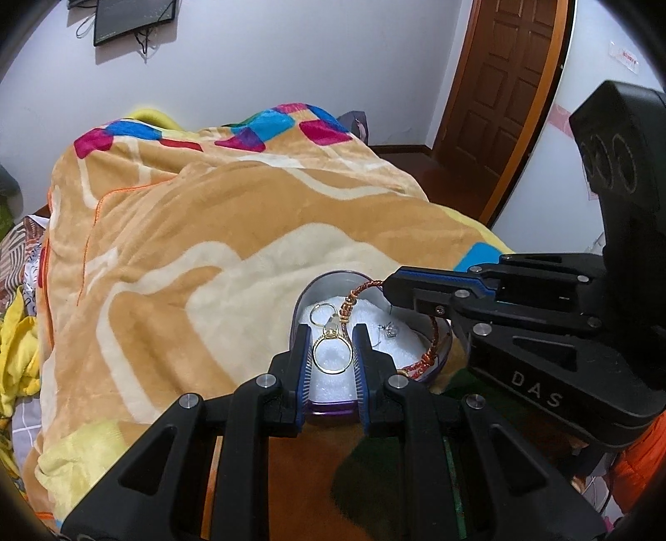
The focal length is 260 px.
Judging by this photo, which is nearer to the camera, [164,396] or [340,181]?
[164,396]

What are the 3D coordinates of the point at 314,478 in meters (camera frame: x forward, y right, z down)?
(0.103, -0.010, 0.113)

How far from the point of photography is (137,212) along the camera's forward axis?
0.258 meters

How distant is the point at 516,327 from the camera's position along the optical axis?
75mm

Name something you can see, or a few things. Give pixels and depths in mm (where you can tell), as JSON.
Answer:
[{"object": "purple heart-shaped tin", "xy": [299, 306], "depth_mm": 162}, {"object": "thin hoop", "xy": [322, 313]}, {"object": "orange patterned blanket", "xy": [207, 234], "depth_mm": 203}, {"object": "wooden door", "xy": [500, 96], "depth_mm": 1162}, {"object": "gold ring", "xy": [333, 352]}]

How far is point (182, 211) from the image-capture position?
0.208 m

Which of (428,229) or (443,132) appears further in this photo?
(443,132)

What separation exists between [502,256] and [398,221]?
15.1 centimetres

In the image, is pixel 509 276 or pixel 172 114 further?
pixel 172 114

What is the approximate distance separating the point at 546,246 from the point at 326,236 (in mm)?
1121

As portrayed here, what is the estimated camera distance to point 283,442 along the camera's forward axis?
11.5cm

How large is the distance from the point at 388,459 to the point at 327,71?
1585mm

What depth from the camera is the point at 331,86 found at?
1219 millimetres

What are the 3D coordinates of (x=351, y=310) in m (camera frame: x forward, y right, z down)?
(0.169, 0.012, 0.028)

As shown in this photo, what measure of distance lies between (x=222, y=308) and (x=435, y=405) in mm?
156

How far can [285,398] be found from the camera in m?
0.073

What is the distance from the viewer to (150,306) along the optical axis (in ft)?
0.498

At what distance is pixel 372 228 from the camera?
254 millimetres
